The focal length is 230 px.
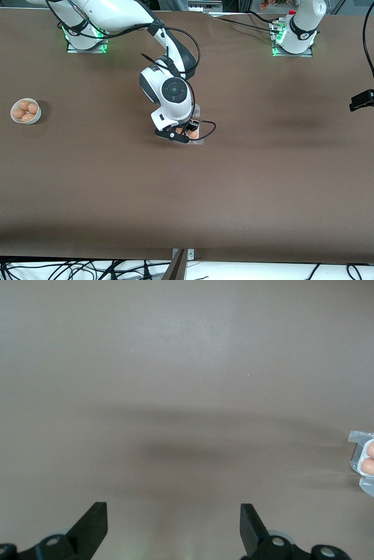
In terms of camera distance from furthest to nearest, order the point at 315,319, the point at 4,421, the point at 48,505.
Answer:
the point at 48,505 → the point at 4,421 → the point at 315,319

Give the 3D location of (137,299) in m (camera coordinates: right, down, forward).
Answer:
(-0.113, -0.271, 0.492)

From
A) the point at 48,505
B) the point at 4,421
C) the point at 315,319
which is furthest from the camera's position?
the point at 48,505

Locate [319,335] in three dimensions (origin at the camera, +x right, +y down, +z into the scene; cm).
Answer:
(30.0, -20.0, 51.5)

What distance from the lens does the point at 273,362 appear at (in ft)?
1.734

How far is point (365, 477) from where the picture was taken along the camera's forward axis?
22.51 inches

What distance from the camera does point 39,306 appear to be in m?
0.493

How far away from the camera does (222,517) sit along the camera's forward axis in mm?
625

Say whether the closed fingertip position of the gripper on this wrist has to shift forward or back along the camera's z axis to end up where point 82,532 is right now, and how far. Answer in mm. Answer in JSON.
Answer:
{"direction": "back", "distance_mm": 47}

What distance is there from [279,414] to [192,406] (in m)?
0.214

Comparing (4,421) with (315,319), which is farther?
(4,421)

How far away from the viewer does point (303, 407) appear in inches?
21.88

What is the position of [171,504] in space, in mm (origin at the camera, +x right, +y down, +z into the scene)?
(-47, 222, 613)

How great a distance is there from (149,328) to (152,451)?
29.4 cm

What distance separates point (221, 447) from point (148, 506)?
0.842 feet

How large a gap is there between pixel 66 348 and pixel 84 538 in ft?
1.671

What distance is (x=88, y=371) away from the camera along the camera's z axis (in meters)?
0.527

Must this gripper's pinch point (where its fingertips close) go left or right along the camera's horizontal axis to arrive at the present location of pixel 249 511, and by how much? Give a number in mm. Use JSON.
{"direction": "right", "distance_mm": 47}

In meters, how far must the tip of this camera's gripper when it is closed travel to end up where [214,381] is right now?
0.412

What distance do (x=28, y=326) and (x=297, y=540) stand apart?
0.885 meters

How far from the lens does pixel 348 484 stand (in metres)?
0.608

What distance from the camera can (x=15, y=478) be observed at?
58.8 cm

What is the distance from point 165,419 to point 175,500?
226 mm

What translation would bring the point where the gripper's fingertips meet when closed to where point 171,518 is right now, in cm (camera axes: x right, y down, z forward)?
(-3.8, 20.3, 46.0)

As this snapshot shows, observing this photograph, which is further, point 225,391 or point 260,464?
point 260,464

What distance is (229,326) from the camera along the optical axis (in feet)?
1.667

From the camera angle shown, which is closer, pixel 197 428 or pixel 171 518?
pixel 197 428
